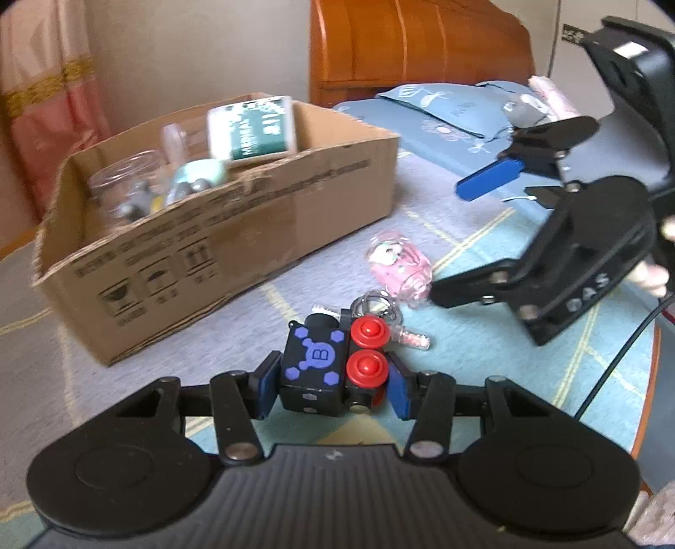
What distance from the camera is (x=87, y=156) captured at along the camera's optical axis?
244 millimetres

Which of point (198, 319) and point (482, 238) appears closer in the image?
point (198, 319)

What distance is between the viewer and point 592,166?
114mm

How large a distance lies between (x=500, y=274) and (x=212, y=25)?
1063mm

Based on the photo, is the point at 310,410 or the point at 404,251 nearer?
the point at 310,410

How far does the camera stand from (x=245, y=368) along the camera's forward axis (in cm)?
16.3

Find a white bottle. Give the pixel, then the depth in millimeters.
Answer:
(253, 128), 260 millimeters

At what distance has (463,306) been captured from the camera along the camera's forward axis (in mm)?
198

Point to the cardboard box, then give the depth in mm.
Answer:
[236,240], 170 mm

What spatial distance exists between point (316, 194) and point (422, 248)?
98 mm

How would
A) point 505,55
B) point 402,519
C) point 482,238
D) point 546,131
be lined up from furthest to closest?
point 505,55 → point 482,238 → point 546,131 → point 402,519

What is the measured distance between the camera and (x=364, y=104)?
905mm

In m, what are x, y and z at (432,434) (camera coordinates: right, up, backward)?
(0.023, -0.035, -0.065)

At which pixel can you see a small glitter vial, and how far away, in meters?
[416, 337], 0.172 meters

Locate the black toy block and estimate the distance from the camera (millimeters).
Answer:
(313, 372), 128 millimeters

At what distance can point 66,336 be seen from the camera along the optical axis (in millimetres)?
162

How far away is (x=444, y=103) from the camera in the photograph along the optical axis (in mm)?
819

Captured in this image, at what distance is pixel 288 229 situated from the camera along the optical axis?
0.192 metres

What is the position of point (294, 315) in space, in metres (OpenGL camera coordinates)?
(-0.024, -0.019, -0.190)

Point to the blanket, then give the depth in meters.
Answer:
[486,337], 0.181 meters

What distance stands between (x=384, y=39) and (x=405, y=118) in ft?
1.232

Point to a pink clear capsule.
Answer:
[400,264]

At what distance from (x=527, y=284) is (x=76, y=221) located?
12.98 inches
